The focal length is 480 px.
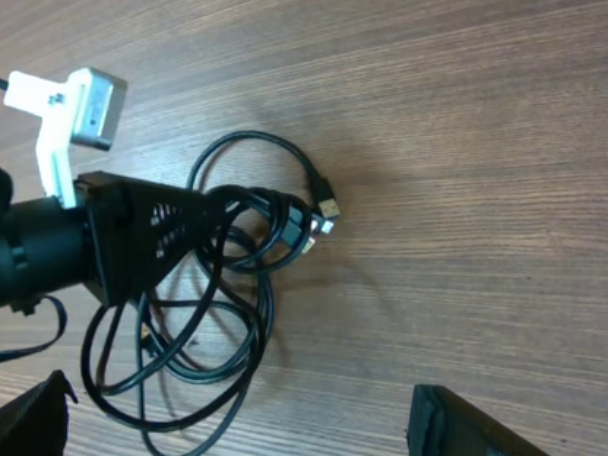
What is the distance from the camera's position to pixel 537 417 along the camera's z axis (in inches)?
11.45

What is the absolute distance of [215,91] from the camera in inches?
15.86

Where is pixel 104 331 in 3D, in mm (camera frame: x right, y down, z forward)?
(-189, 98, 427)

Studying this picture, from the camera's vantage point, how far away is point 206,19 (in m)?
0.414

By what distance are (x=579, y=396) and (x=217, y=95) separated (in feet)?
1.085

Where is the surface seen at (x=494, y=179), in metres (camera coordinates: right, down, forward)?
(0.118, -0.030, 0.312)

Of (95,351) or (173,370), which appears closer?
(173,370)

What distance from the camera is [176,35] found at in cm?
42.6

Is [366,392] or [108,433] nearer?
[366,392]

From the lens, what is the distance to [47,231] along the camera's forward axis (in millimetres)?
243

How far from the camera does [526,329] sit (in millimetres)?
297

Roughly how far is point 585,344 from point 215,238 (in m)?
0.234

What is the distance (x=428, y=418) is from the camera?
9.3cm

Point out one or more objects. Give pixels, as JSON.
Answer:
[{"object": "cables", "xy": [177, 366]}]

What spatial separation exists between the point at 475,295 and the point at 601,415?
0.290ft

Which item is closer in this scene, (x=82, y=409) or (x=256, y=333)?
(x=256, y=333)

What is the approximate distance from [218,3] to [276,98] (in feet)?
0.369

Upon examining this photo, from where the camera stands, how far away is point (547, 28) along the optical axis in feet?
1.013
